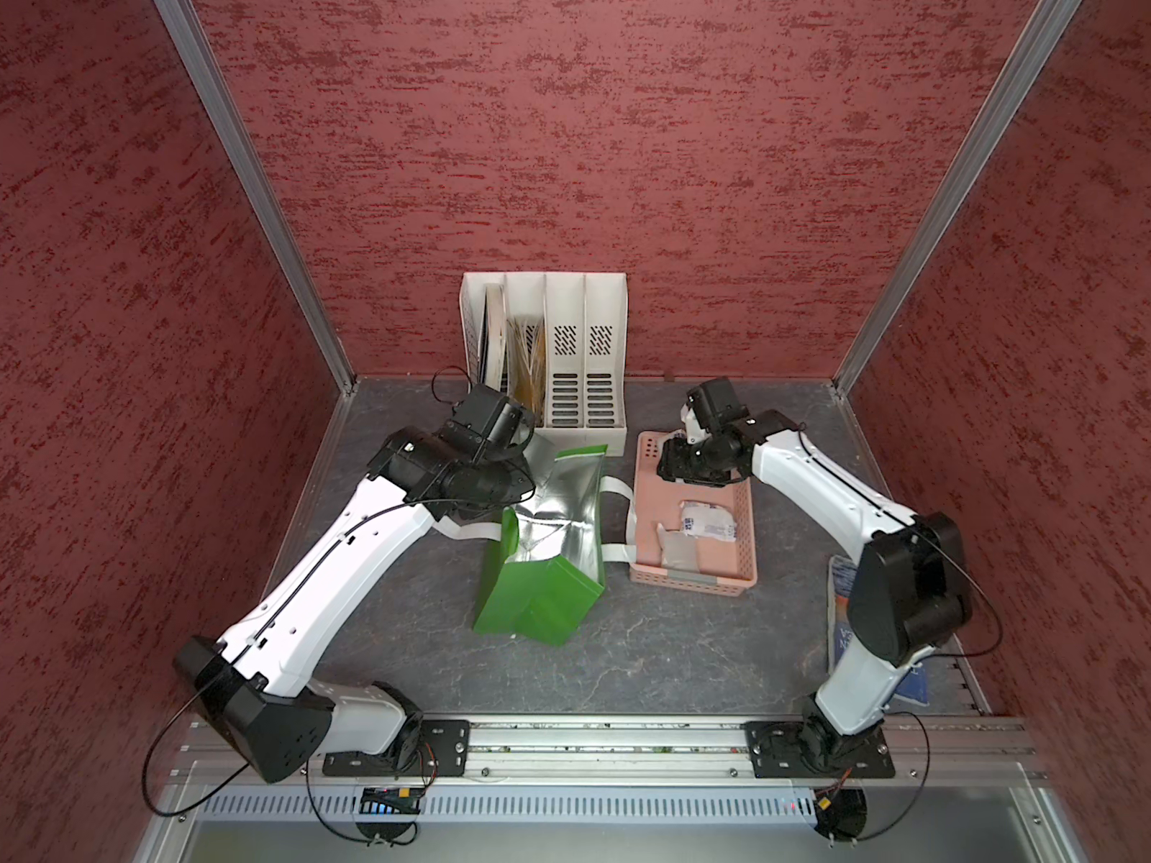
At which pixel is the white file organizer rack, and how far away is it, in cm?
(545, 348), 104.5 cm
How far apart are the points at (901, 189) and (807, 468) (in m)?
0.660
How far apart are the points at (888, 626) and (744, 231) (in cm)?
74.2
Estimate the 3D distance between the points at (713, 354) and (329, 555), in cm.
98.8
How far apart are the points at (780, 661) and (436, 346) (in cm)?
92.9
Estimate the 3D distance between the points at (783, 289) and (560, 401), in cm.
53.1
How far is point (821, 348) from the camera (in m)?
1.197
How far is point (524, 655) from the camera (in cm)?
84.4
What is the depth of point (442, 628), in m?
0.871
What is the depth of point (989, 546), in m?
0.845
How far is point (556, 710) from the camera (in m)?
0.791
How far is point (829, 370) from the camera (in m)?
1.246
